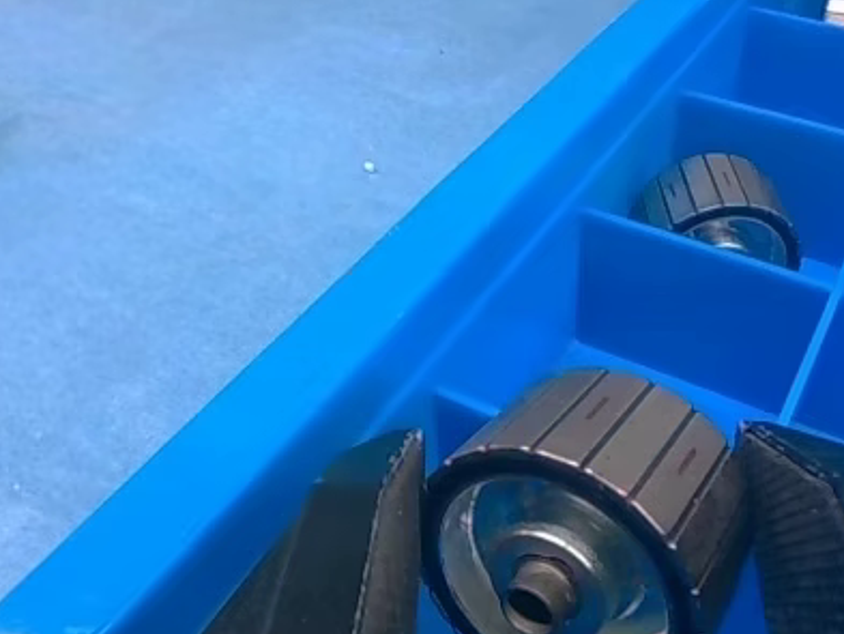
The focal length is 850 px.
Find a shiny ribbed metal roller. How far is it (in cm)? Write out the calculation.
Pixel: (587, 519)
Opposite edges: (443, 467), (727, 599)
Span in the image = √((727 − 443)² + (599 − 467)²) = 313 px
Actual span ≈ 3.7 cm
Depth = focal length × actual span / span in the image = 850 × 3.7 / 313 = 10.0 cm
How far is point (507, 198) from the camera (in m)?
0.137
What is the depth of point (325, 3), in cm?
31.9
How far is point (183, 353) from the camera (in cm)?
19.7
